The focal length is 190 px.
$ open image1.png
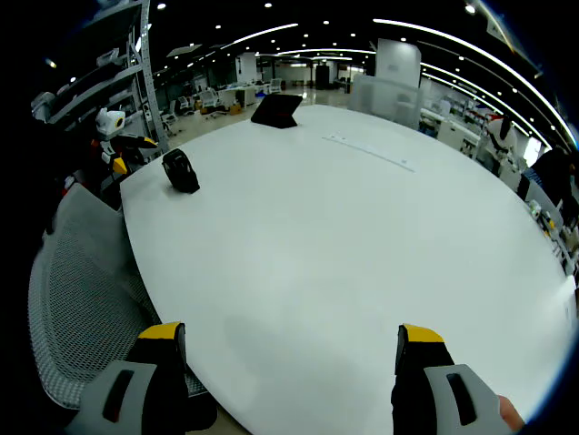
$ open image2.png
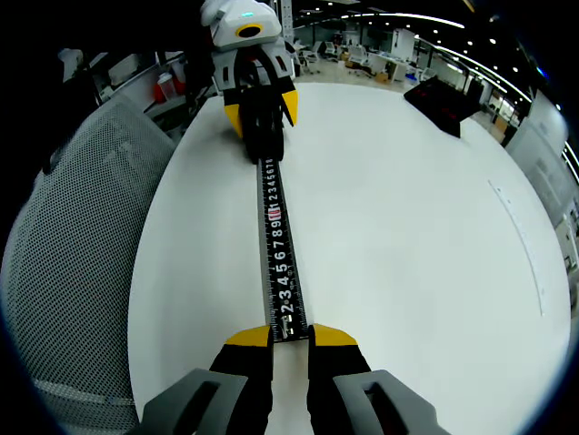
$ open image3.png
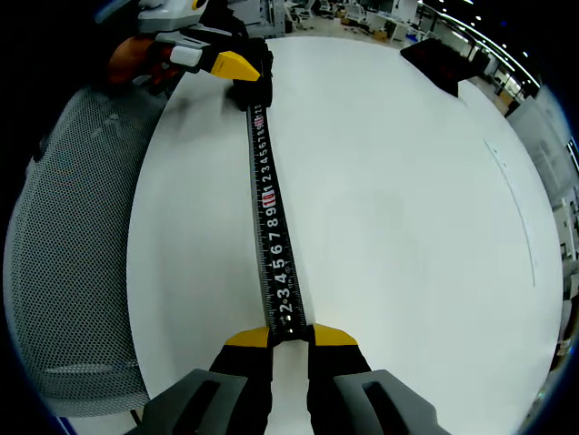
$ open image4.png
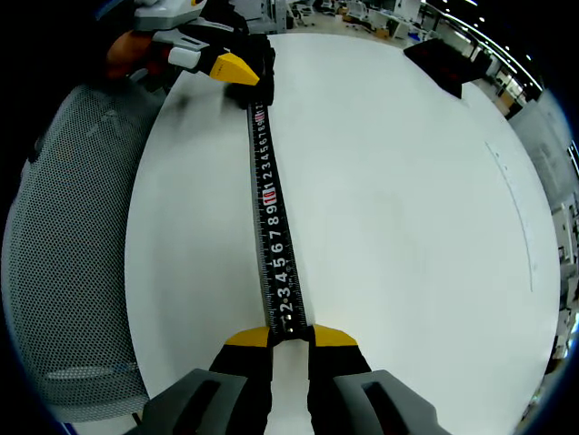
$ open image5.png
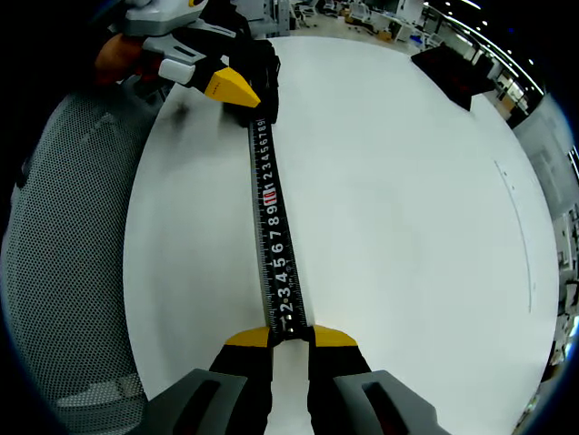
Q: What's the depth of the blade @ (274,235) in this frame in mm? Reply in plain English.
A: It's 122 millimetres away.
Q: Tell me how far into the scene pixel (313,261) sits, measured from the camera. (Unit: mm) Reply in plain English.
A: It's about 135 millimetres away.
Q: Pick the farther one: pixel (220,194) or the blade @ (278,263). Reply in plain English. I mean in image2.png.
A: That's pixel (220,194).
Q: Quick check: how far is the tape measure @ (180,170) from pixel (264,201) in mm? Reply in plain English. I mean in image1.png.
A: Around 196 millimetres.
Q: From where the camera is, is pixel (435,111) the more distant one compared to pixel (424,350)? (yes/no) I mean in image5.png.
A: yes
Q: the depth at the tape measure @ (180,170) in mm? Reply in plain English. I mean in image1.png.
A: About 342 millimetres.
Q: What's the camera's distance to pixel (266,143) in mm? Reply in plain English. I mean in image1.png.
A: I'd say 514 millimetres.
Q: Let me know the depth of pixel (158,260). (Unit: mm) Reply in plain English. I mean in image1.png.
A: It's roughly 237 millimetres from the lens.
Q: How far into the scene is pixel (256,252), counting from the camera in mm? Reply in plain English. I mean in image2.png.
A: 153 millimetres, roughly.
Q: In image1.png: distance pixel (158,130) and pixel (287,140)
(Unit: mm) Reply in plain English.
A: 1009 millimetres
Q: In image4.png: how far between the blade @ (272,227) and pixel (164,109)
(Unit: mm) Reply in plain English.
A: I'd say 257 millimetres.
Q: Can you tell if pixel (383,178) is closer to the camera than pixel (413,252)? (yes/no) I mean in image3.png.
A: no
